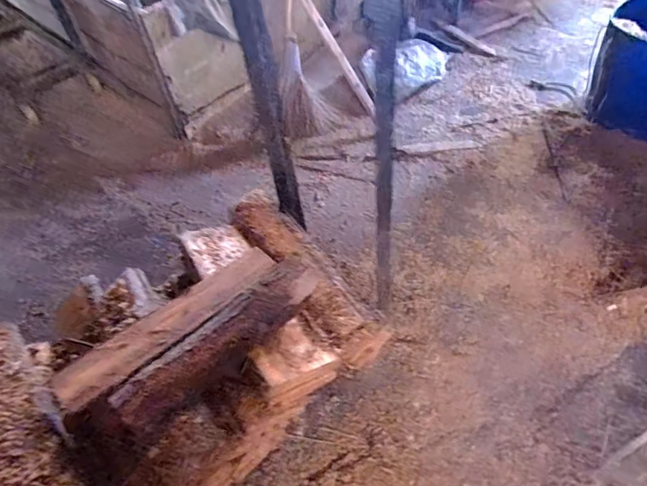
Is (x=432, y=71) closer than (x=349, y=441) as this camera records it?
No

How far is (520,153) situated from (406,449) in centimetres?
135.7

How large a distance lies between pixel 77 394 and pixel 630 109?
225.9 cm

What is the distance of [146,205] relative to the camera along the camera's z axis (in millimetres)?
1835

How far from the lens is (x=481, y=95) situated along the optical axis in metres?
2.29

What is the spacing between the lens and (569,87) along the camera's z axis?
7.400 feet

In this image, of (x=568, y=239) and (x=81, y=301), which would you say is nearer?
(x=81, y=301)

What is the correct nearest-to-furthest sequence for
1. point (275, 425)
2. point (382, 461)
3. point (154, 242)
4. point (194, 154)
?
1. point (275, 425)
2. point (382, 461)
3. point (154, 242)
4. point (194, 154)

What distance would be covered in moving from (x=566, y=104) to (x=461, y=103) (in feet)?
1.65

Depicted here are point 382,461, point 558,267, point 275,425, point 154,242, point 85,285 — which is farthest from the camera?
point 154,242

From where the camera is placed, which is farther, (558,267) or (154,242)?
(154,242)

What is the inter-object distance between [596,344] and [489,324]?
1.049 ft

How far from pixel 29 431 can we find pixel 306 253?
666 mm

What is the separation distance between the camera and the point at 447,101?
7.439 ft

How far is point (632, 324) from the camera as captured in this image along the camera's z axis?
1.40m

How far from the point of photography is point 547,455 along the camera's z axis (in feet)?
3.92

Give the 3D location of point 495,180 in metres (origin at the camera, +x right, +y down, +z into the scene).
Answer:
(0.725, -0.262, 1.892)

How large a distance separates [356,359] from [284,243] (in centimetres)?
35.2

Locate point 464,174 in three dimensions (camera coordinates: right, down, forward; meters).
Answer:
(0.602, -0.295, 1.926)

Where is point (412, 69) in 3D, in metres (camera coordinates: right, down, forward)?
(0.466, -0.908, 2.377)

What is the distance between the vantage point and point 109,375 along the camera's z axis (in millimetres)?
907

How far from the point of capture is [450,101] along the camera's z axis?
2.27 meters

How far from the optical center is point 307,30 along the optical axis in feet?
7.70
